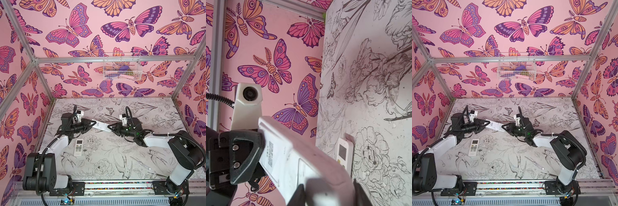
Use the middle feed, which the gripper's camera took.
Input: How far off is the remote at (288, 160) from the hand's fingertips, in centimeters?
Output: Looks like 3.9 centimeters.
